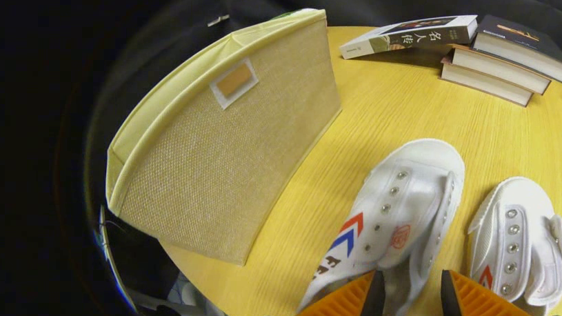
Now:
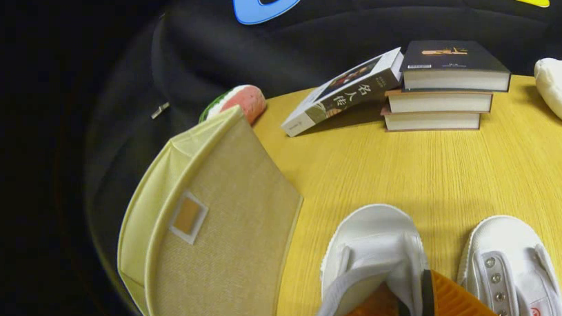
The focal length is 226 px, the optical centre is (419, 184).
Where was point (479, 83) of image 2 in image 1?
[543, 67]
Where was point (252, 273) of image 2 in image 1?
[264, 162]
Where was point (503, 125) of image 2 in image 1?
[548, 113]
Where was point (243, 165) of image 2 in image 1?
[306, 57]
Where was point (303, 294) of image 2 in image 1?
[306, 202]
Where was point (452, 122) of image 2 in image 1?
[504, 92]
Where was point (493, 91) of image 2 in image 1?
[552, 78]
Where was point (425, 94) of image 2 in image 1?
[490, 58]
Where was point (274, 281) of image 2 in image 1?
[281, 179]
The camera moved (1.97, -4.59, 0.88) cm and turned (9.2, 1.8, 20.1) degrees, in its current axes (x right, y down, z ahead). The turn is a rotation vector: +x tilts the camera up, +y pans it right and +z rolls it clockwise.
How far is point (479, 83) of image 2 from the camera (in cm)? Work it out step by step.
Match in image 1: (543, 67)
Lens distortion: too large to triangulate
Depth by eye ≈ 30.4 cm
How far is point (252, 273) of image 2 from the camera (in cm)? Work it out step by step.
Match in image 1: (264, 162)
Lens distortion: too large to triangulate
Depth by eye ≈ 16.6 cm
